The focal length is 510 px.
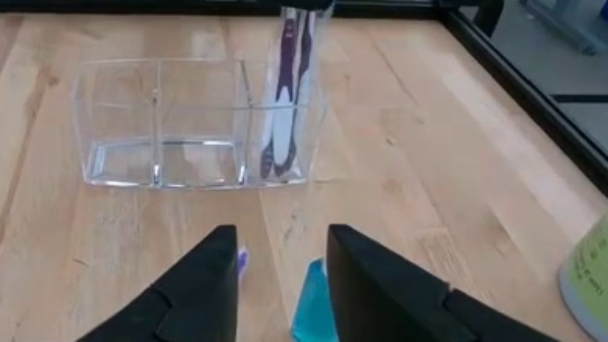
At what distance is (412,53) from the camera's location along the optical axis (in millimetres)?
616

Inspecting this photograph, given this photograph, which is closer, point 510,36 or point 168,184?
point 168,184

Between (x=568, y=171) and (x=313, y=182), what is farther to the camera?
(x=568, y=171)

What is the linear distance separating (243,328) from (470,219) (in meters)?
0.205

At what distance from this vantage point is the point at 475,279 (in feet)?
1.209

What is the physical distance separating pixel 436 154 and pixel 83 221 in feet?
1.010

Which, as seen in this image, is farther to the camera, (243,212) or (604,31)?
(604,31)

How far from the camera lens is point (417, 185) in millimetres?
435

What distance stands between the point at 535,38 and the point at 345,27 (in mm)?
2403

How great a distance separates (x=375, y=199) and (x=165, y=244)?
0.170 metres

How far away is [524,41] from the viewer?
8.746ft

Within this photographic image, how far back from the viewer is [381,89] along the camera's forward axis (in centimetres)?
54.4

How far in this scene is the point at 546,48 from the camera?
263.9cm

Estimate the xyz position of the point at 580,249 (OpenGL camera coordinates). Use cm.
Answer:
(18.4, -5.3, -36.7)

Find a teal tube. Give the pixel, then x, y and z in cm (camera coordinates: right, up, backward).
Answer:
(316, 311), at (0.6, -8.2, -29.7)

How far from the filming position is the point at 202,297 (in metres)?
0.069

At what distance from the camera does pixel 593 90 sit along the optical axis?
2.385 meters

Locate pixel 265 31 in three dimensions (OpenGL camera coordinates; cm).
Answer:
(-4.9, 16.9, -60.3)
